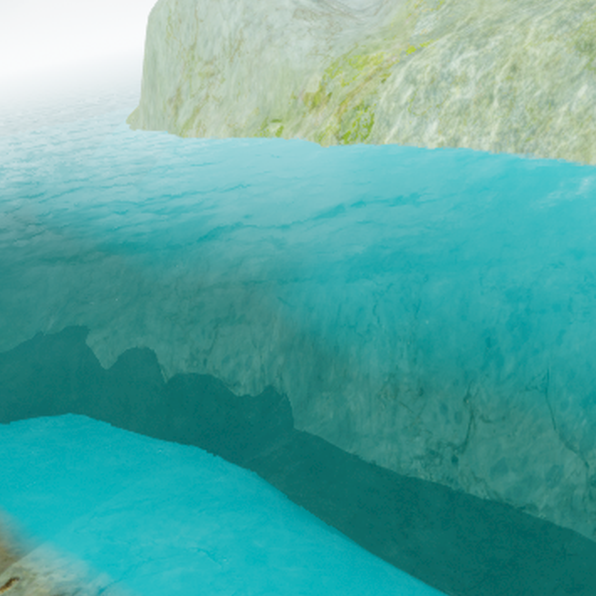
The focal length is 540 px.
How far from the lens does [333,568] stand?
21.5 ft

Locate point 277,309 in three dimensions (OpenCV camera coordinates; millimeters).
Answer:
(-727, 410, 19141)

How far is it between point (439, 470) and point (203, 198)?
16.3 m

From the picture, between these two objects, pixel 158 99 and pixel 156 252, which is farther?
pixel 158 99

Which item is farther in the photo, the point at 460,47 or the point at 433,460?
the point at 460,47

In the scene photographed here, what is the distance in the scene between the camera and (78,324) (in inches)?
966

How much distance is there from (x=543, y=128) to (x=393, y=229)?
528 centimetres

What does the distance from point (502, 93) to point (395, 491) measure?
12.7 meters

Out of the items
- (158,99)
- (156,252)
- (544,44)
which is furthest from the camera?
(158,99)

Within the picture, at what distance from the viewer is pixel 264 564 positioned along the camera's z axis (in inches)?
253

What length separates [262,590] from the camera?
19.5 ft

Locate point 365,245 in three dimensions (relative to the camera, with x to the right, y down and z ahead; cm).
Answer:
(221, -172, 1772)

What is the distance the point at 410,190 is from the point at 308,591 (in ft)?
48.9

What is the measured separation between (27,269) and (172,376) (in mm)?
17220

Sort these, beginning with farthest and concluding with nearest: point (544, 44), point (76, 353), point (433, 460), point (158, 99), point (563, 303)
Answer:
point (158, 99)
point (76, 353)
point (544, 44)
point (433, 460)
point (563, 303)

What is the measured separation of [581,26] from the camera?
52.6 ft

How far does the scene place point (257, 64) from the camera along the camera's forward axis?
85.8 ft

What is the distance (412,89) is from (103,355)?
1622 cm

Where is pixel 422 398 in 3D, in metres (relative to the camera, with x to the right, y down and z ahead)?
(3.33, 2.70, 14.46)

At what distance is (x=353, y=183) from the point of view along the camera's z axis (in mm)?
20382

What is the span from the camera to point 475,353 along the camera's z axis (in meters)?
13.8

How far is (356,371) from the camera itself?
1562 centimetres

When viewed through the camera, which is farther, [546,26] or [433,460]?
[546,26]
